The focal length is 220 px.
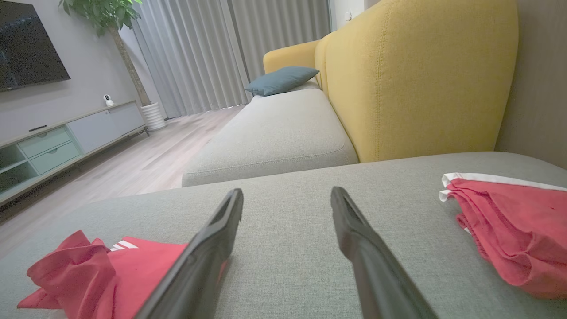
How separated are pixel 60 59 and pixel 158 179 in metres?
1.970

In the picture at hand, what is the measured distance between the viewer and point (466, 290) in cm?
19.0

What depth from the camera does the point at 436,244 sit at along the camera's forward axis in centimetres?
23.5

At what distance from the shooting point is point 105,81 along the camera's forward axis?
2.732m

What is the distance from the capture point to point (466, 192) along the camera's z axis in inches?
8.99

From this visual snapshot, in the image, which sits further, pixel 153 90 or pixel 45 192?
pixel 153 90

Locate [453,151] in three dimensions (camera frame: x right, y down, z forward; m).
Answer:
(0.406, -0.062, 0.513)

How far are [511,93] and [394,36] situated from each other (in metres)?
0.294

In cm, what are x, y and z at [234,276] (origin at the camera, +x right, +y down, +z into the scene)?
(-5.6, 11.4, 24.9)

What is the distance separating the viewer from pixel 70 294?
0.208 m

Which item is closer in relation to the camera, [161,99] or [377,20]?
[377,20]

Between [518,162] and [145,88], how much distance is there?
14.036ft

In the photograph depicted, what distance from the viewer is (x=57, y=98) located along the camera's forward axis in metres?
2.154

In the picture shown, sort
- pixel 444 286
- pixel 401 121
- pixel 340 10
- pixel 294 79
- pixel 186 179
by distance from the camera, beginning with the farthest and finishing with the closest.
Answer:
pixel 340 10
pixel 294 79
pixel 186 179
pixel 401 121
pixel 444 286

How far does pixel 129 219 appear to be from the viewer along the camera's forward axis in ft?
1.367

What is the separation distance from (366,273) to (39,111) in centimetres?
312.1

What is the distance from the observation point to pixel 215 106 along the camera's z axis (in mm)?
3819

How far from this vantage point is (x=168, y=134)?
2818 millimetres

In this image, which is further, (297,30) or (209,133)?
(297,30)

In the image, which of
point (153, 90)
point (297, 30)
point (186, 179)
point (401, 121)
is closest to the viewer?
point (401, 121)

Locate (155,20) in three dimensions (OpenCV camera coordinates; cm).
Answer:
(-197.0, -239.7, 324.5)

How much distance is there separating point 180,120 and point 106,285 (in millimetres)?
3876
